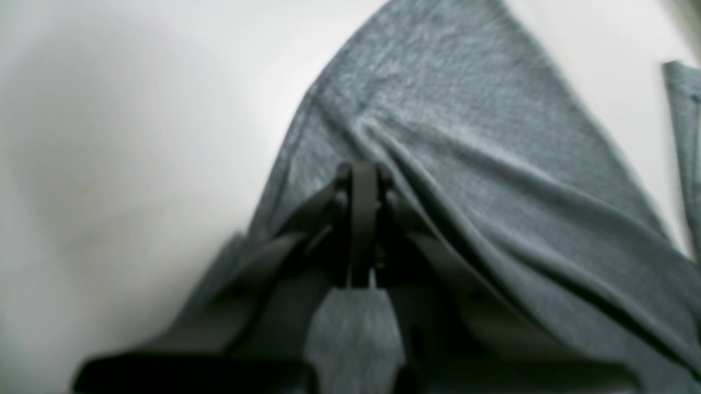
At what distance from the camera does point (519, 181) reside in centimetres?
22.1

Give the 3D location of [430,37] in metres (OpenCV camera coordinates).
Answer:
(0.059, -0.118, 0.221)

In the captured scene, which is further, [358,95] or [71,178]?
[358,95]

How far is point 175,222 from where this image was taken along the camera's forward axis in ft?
0.51

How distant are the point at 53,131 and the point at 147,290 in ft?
0.28

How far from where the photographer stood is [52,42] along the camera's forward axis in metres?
0.14

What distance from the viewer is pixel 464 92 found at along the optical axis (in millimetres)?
230

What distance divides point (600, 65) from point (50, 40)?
0.39 metres

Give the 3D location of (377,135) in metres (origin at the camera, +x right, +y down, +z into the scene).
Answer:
(0.017, -0.038, 0.186)

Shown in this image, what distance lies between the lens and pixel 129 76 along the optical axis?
0.15m

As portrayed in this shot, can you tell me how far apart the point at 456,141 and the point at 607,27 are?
0.21 meters

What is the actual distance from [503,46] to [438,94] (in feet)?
0.24

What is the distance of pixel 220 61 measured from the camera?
0.541ft

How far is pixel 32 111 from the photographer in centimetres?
13.9

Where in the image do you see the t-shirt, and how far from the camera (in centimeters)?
(466, 136), 21.5 centimeters

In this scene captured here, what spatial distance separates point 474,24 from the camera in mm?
232

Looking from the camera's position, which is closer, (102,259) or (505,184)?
(102,259)
